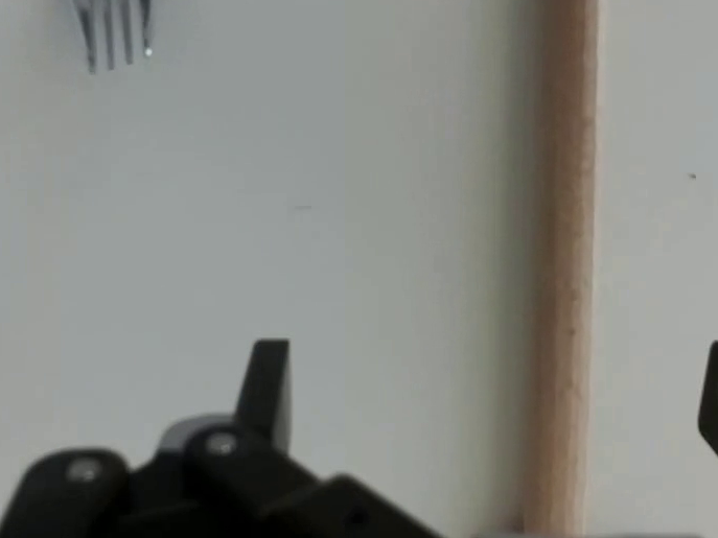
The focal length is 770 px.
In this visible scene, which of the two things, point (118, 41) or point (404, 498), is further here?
point (404, 498)

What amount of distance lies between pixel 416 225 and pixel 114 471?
0.13 metres

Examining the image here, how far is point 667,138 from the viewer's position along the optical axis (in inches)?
8.09

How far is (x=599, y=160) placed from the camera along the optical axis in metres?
0.21

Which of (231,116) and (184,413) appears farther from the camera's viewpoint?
(184,413)

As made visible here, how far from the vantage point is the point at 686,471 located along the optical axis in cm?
23.2

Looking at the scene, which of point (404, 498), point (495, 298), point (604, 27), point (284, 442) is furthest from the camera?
point (404, 498)

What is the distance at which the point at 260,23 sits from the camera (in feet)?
0.68

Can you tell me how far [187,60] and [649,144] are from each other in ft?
0.41

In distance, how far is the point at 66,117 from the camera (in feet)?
0.71

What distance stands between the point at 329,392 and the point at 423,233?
57 mm

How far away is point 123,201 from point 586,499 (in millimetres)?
166

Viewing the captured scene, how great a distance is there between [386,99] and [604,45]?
58mm

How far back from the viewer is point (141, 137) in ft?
0.71

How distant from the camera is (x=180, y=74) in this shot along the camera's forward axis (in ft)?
0.69

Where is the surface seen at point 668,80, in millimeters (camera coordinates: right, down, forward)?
(80, -49, 201)

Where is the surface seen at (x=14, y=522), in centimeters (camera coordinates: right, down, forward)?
(-4.4, 3.2, 9.6)

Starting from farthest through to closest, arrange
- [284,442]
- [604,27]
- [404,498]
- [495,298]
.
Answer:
[404,498] > [495,298] > [604,27] > [284,442]

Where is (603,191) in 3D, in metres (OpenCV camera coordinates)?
(0.067, -0.021, 0.210)

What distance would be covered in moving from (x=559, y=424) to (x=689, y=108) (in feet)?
0.31

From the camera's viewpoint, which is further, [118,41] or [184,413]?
[184,413]

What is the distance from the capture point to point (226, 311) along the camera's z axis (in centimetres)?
22.9

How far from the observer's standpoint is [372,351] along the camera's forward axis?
0.23 metres
